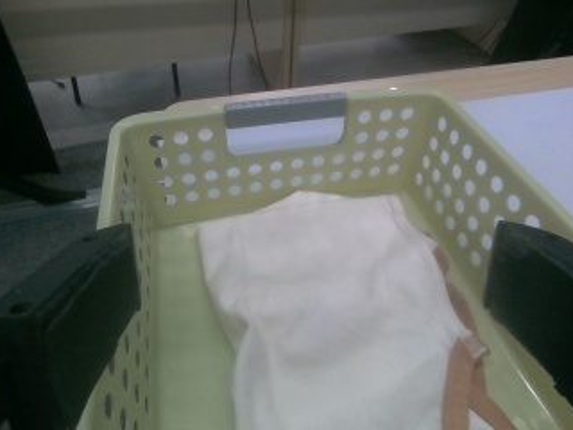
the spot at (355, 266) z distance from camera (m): 0.239
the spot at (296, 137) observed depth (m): 0.257
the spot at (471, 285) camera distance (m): 0.243
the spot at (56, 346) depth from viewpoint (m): 0.061
